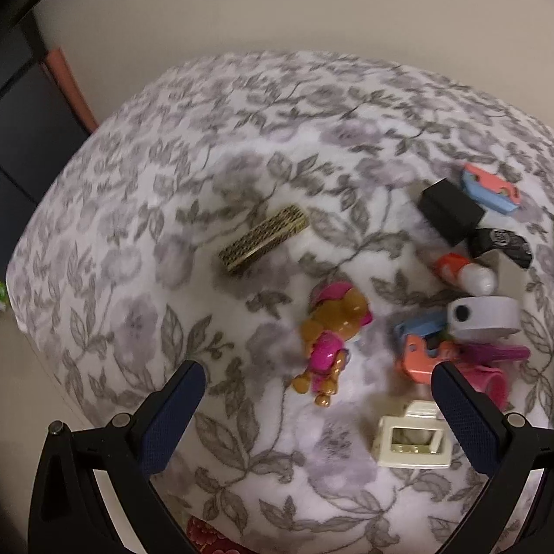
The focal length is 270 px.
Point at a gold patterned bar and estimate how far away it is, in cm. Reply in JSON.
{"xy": [263, 240], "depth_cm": 21.5}
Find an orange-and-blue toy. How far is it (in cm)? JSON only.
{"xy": [490, 188], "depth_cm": 21.9}
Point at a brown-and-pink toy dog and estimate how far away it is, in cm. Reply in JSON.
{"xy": [333, 336], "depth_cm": 16.3}
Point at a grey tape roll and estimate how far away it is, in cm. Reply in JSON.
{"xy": [483, 318], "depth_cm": 13.4}
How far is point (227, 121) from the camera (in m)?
0.308
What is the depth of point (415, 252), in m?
0.218
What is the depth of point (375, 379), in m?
0.184
